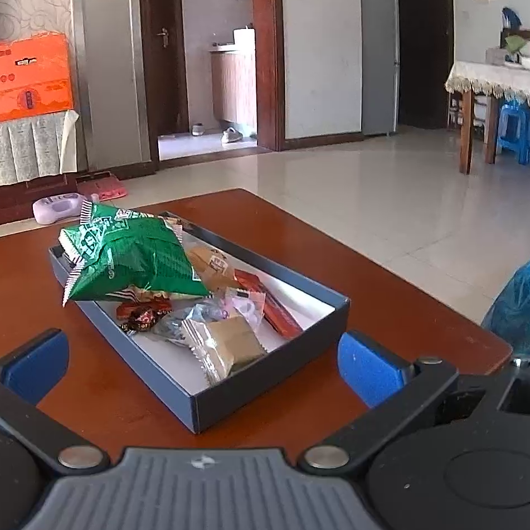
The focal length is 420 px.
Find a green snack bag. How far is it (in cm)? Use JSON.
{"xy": [120, 252], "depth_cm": 36.4}
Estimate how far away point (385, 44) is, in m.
3.289
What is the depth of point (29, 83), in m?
1.812
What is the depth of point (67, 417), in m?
0.302
